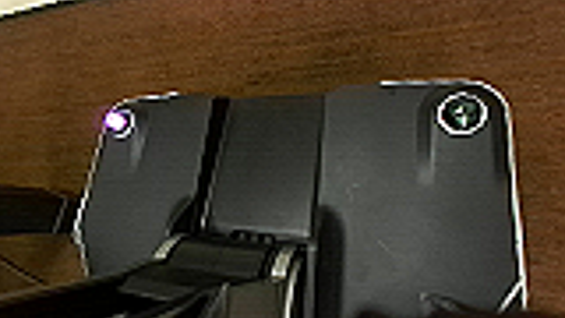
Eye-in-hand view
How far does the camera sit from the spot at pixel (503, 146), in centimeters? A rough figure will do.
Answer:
39 centimeters
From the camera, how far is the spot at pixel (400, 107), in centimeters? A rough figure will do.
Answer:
43 centimeters
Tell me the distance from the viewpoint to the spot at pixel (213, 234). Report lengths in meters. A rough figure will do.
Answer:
0.45 meters
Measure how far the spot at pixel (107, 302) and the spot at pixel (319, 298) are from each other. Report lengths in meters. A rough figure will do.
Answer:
0.23 meters
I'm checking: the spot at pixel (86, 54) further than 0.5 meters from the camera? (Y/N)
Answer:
Y
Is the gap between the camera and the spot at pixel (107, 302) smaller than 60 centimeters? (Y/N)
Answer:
Y
